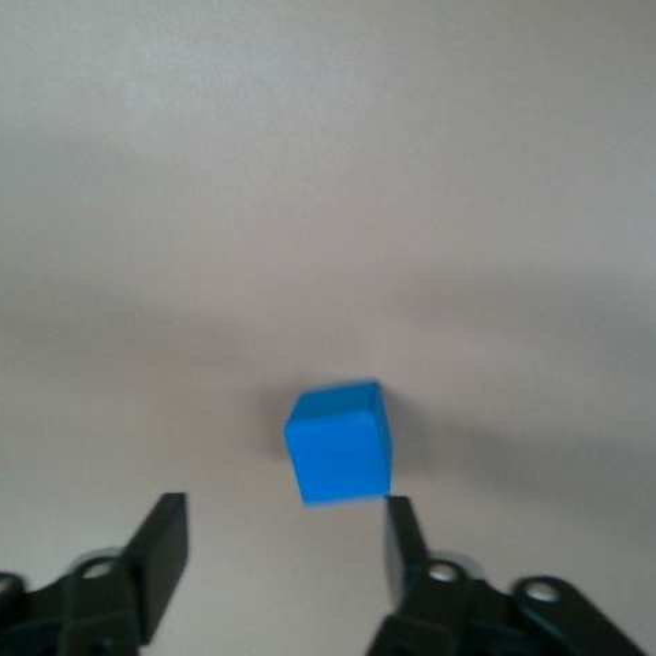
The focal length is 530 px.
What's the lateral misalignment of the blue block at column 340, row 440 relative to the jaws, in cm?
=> Right by 1.9 centimetres
